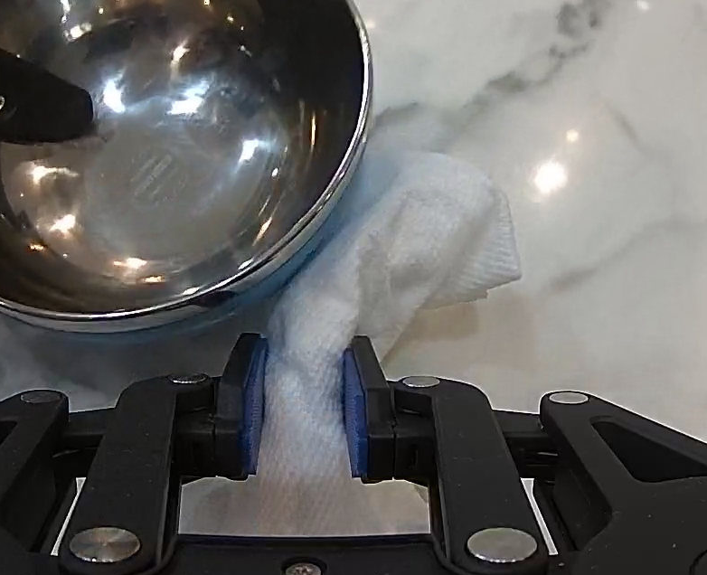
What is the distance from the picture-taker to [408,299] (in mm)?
154

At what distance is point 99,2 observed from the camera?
6.83 inches

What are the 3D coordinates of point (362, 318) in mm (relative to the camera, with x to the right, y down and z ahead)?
(2, 7, 146)

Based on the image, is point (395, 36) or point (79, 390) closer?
point (79, 390)

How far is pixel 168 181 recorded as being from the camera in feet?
0.590

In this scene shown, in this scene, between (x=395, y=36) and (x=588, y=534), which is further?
(x=395, y=36)

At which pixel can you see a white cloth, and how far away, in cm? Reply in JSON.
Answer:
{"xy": [400, 267], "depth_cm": 15.1}

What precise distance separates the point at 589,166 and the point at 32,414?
20.5 cm

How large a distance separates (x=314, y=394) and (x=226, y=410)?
3.5 centimetres

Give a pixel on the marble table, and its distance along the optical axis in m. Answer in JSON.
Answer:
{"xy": [625, 32], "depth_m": 0.255}

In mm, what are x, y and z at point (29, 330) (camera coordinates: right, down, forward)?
(-105, 17, 203)

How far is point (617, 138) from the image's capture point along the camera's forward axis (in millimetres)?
236

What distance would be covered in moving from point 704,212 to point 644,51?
0.245 feet

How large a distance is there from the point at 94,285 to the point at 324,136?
0.235 feet

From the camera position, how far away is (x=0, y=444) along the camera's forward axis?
0.263ft

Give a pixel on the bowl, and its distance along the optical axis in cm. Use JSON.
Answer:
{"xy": [147, 159], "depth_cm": 18.1}

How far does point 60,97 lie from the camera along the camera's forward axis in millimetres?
172

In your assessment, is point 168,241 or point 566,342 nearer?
point 168,241

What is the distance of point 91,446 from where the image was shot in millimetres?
88

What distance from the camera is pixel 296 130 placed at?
0.176m
